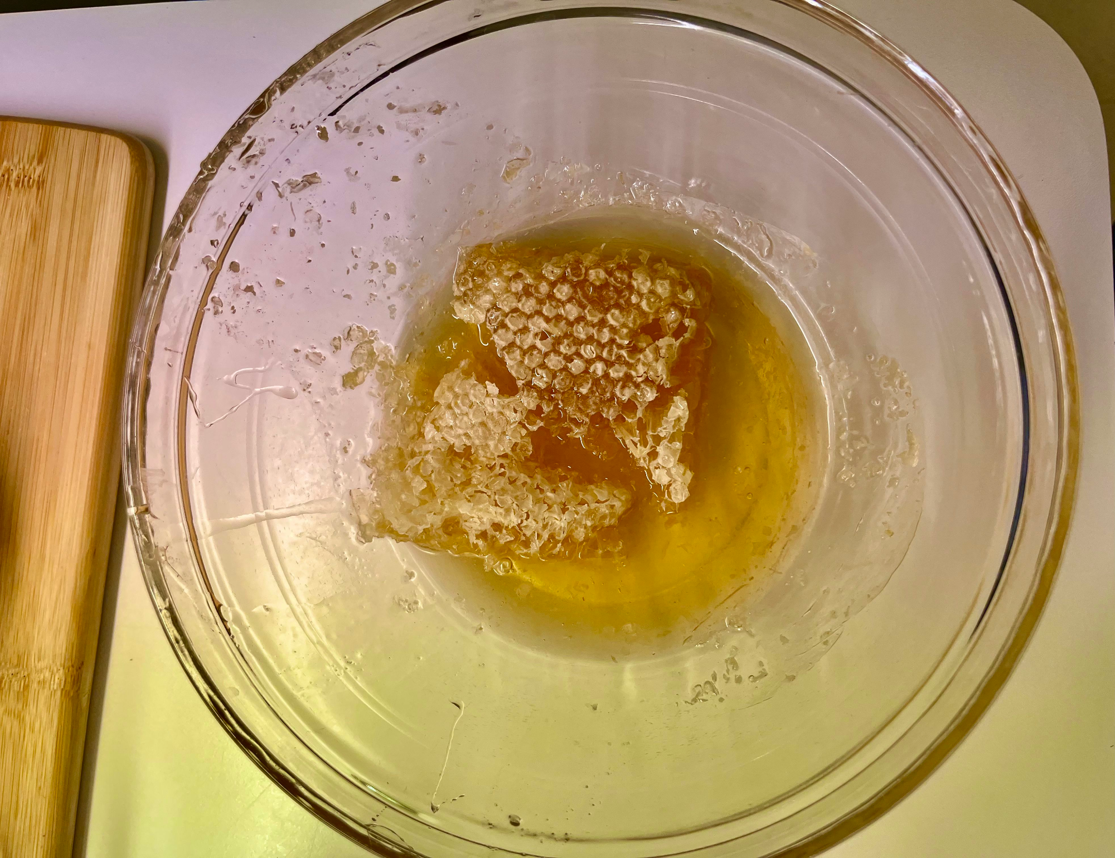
The amber liquid has a depth from the camera of 19.5 centimetres.
distance from the crushed wax piece near (471, 475) to the amber liquid near (714, 444) is roughly 5.4 centimetres
The distance between the lens and the crushed wax piece near (471, 475) is 19.3 centimetres.
The actual distance between the spot at pixel (823, 301) and the spot at pixel (872, 259) is close to 1.5 centimetres.
